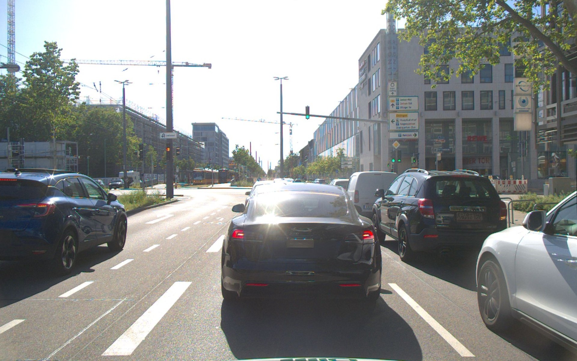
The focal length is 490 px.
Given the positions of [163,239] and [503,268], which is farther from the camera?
[163,239]

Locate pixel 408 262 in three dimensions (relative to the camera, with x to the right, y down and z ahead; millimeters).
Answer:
(2139, 1493, 8981)

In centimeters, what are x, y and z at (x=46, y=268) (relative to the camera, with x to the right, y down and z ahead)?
(-356, 124, 700)

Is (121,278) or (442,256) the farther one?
(442,256)

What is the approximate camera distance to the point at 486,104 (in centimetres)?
6739

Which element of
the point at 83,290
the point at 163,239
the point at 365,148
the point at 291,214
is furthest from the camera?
the point at 365,148

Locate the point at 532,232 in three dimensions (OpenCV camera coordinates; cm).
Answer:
(225, 50, 458)

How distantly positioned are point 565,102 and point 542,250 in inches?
1024

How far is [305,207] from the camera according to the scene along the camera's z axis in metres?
8.24

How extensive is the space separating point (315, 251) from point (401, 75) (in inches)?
2581

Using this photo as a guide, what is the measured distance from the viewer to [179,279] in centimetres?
727

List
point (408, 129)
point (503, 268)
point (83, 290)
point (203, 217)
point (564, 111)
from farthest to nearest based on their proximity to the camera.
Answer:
1. point (408, 129)
2. point (564, 111)
3. point (203, 217)
4. point (83, 290)
5. point (503, 268)

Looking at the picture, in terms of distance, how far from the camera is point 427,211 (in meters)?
8.47

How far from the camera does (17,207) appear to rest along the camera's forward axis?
6784 millimetres

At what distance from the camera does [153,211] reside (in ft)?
70.9

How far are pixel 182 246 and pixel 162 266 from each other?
2450 mm

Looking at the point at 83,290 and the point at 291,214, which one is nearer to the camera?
the point at 83,290

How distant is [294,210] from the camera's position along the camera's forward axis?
8158 mm

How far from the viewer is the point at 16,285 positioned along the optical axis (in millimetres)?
6796

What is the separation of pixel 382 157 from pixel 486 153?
52.7 ft

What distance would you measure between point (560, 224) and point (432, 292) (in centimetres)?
273

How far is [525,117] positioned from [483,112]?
132 feet

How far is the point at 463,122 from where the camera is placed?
70581 mm
